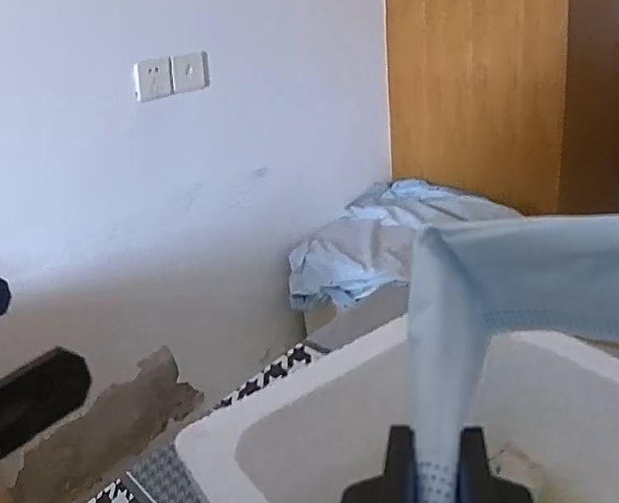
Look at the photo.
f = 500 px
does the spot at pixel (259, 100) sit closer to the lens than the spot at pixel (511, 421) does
no

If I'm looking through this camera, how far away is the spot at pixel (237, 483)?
~165 millimetres

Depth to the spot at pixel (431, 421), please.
~109 millimetres

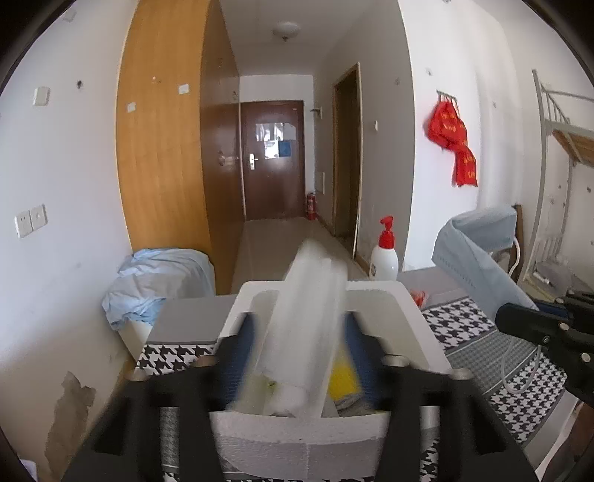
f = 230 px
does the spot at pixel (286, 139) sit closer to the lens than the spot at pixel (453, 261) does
no

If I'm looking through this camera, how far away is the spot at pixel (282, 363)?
~98 millimetres

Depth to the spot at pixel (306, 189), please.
~3774 millimetres

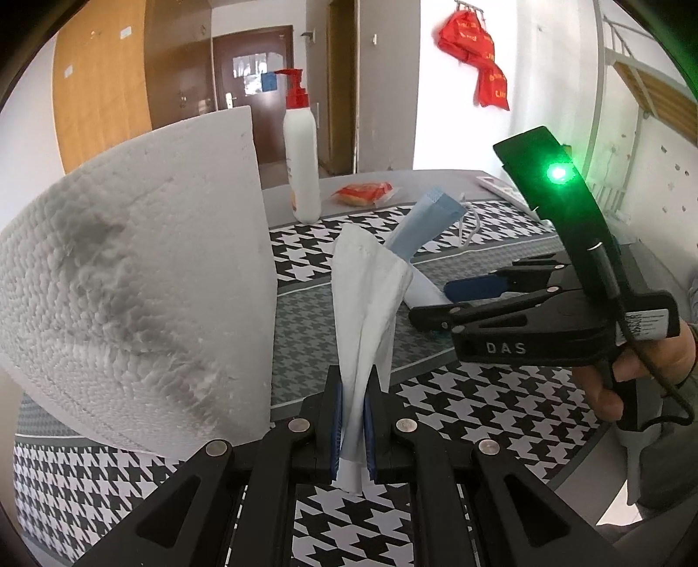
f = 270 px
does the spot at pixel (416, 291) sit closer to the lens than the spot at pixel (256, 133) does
yes

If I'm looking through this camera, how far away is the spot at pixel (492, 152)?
~1324 millimetres

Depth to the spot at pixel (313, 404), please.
~95 millimetres

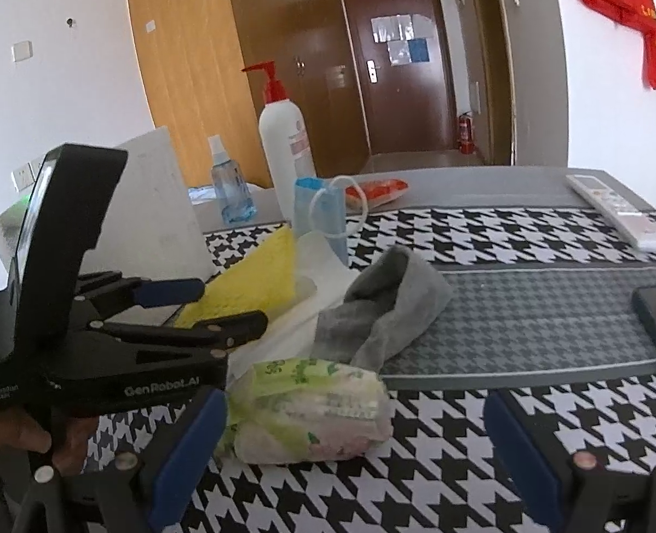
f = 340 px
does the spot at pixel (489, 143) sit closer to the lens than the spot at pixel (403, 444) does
no

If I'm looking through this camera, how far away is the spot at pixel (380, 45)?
~3059 millimetres

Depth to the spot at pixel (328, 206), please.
~229 millimetres

